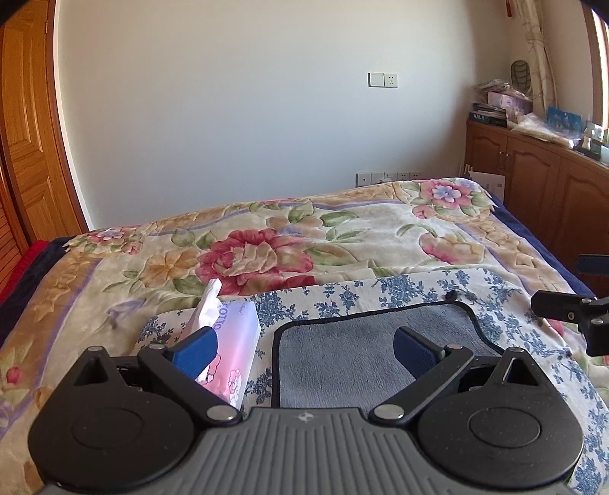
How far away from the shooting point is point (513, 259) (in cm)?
52.3

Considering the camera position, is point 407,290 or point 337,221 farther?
point 337,221

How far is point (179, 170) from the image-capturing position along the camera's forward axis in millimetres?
1392

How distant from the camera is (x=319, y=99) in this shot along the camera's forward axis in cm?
129.2

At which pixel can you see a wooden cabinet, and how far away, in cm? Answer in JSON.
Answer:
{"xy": [541, 183], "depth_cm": 93.7}

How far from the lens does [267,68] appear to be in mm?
1172

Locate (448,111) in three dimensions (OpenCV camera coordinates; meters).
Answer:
(0.842, -0.905, 1.358)

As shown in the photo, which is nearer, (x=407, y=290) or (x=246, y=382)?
(x=246, y=382)

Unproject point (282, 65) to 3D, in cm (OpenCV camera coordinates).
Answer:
(-12.5, -99.7, 117.1)

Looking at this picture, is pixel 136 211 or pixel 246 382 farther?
pixel 136 211

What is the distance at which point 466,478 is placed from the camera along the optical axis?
1.40 inches

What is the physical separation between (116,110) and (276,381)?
1.632m

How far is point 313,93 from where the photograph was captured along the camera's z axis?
1.269 m

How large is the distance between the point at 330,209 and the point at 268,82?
3.036 feet

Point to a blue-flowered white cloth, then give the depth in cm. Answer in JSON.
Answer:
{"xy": [385, 289], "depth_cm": 45.2}

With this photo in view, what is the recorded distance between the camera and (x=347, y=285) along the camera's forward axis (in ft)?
1.524

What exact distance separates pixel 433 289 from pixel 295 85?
126.4cm

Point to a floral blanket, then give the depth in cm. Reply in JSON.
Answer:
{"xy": [267, 251], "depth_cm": 62.8}

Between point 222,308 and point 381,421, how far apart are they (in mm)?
330

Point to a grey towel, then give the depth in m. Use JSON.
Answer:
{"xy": [343, 350], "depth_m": 0.350}

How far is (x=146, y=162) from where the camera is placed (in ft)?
4.366
